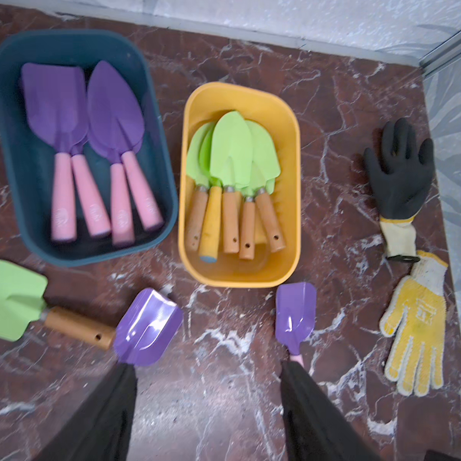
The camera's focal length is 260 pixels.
Is the blue bin seen at (81, 48) on the gripper's right or left side?
A) left B) right
A)
how much to nudge the hand left or right for the purple shovel seen at (294, 301)
A) right 13 cm B) left 13 cm
A)
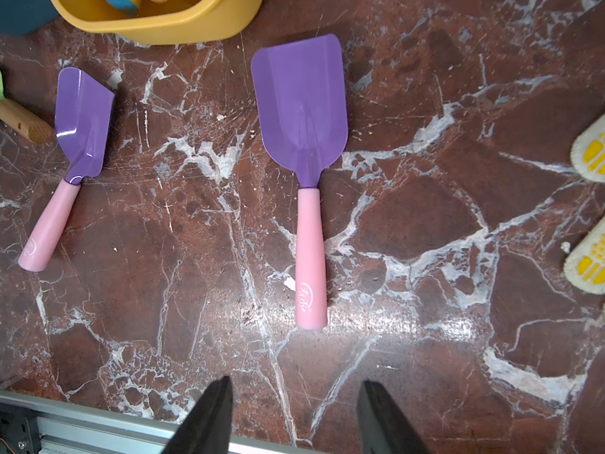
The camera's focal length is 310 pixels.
Is the purple shovel seen at (84, 99) on the gripper's right or left side?
A) left B) right
A)
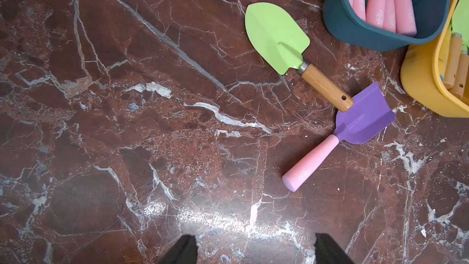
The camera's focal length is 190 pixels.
Is the purple shovel seen at (358, 123) on the gripper's right or left side?
A) right B) left
A)
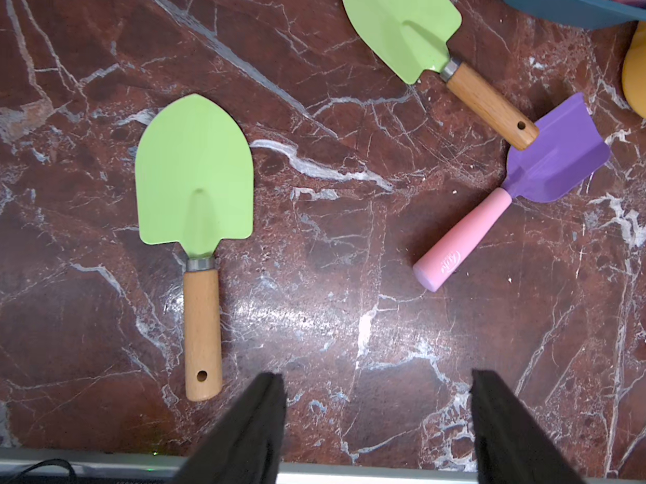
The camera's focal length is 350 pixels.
Is the wooden-handled green shovel seen at (192, 156) on the gripper's right or left side?
A) left B) right
A)
